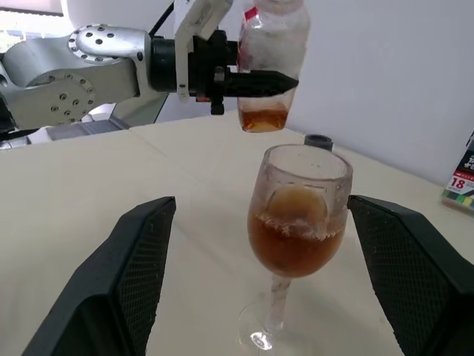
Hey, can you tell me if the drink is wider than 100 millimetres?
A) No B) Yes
A)
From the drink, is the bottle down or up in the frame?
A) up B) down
A)
